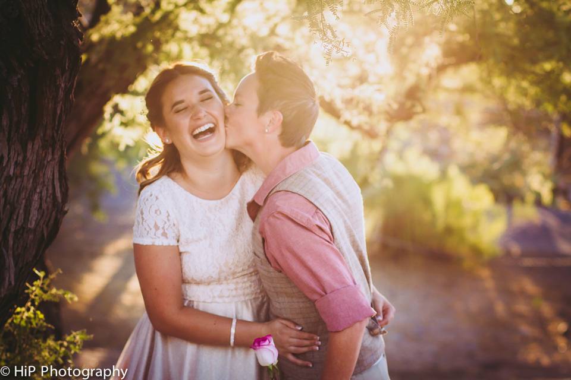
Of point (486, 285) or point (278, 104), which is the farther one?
point (486, 285)

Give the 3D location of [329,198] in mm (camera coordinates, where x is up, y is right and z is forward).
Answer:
(-37, 189, 2082)

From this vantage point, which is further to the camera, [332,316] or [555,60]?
[555,60]

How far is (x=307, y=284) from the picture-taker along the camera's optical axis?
1.92 metres

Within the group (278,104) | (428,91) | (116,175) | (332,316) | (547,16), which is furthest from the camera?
(116,175)

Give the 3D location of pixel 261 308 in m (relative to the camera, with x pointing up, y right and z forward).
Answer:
(-0.64, -0.13, 2.59)

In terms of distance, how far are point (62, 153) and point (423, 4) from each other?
170cm

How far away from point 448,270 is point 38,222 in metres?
9.41

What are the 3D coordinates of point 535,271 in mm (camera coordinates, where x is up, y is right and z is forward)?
(-1724, 5272, 10148)

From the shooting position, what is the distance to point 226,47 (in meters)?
3.66

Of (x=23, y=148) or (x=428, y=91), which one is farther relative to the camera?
(x=428, y=91)

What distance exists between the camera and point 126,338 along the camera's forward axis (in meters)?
7.05

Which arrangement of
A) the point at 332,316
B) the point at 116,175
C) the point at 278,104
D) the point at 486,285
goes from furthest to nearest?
the point at 116,175
the point at 486,285
the point at 278,104
the point at 332,316

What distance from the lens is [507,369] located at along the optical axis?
20.5 ft

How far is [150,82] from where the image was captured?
4191 mm

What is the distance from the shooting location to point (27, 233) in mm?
2053

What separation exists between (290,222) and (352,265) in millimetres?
423

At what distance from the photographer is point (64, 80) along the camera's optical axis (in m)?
2.09

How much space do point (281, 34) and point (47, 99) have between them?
2098 millimetres

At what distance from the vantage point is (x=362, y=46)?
366 cm

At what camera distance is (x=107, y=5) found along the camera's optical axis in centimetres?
389

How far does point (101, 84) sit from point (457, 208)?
866 centimetres

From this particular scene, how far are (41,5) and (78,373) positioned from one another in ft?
6.02
